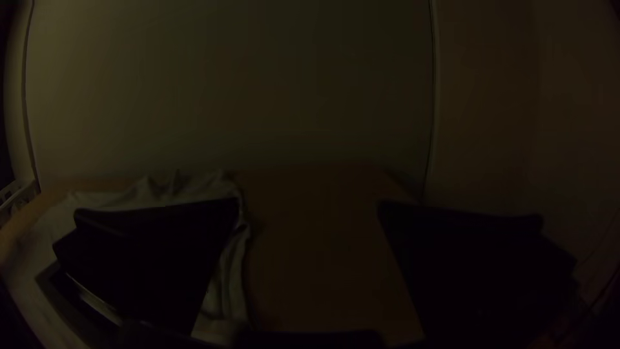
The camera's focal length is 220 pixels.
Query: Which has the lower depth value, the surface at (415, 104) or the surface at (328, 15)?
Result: surface at (328, 15)
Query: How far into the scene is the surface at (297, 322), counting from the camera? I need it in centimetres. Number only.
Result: 17.0
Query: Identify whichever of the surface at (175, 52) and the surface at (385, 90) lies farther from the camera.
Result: surface at (385, 90)
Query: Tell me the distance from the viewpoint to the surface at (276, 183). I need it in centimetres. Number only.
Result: 47.9
